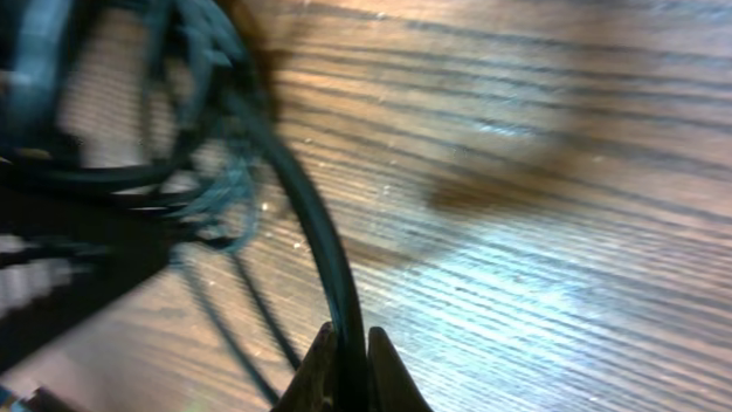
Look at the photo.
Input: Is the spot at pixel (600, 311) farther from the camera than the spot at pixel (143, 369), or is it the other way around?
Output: the spot at pixel (143, 369)
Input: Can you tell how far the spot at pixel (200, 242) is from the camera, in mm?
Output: Its depth is about 172 millimeters.
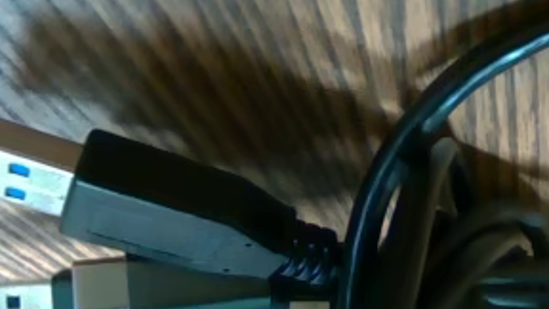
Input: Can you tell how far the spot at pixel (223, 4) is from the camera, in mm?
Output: Its depth is about 78 millimeters.
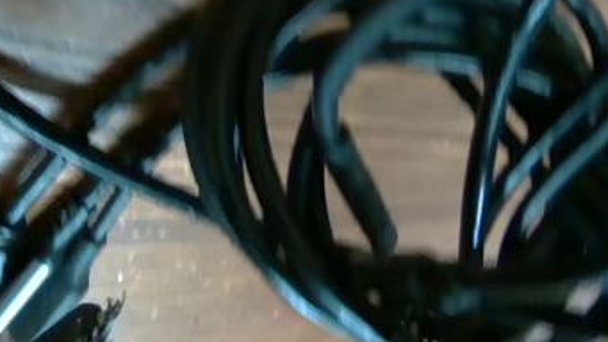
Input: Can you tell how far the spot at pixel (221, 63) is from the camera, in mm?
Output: Its depth is about 104 millimeters.
